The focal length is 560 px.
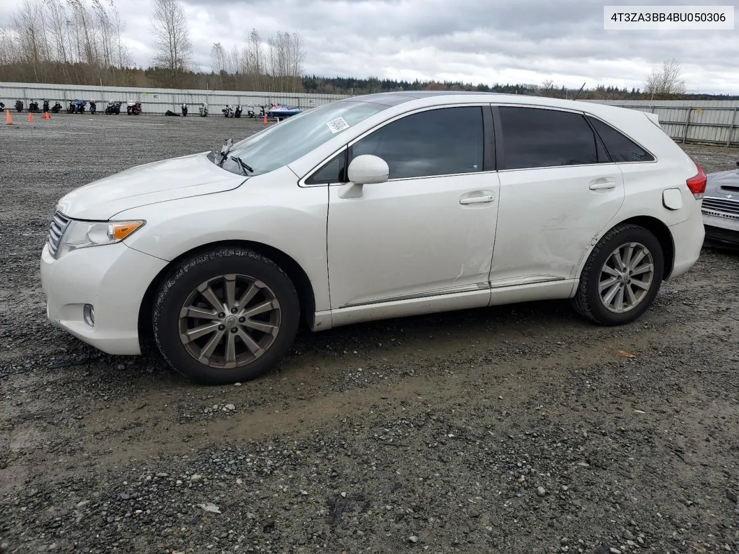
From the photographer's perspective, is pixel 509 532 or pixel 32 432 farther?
pixel 32 432

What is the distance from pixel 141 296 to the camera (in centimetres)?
319

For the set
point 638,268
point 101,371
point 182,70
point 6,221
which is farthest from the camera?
point 182,70

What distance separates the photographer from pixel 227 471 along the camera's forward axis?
2.69 meters

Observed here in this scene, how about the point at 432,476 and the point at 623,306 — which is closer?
the point at 432,476

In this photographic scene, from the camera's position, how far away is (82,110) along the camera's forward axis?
40656 mm

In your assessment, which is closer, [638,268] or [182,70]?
[638,268]

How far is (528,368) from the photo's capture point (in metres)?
3.86

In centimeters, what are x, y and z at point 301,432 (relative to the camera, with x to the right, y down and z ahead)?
(-37, 84, 303)

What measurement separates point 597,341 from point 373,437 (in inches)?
87.0

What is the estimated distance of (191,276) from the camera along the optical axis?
3.21 meters

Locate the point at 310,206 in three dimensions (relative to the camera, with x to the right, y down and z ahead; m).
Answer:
(-0.36, -0.43, 3.41)

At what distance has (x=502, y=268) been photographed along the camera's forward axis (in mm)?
4035

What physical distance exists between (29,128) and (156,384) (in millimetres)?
25510

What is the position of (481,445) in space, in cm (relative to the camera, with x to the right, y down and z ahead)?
(59, 89, 296)

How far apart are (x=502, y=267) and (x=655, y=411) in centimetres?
134

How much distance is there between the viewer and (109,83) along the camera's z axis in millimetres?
65938

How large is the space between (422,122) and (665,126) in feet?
104

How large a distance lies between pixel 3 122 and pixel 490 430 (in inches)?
1267

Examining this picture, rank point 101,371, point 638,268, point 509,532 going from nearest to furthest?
point 509,532, point 101,371, point 638,268

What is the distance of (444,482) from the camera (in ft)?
8.77

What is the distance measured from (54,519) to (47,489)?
0.22 m

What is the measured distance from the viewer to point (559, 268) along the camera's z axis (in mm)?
4238
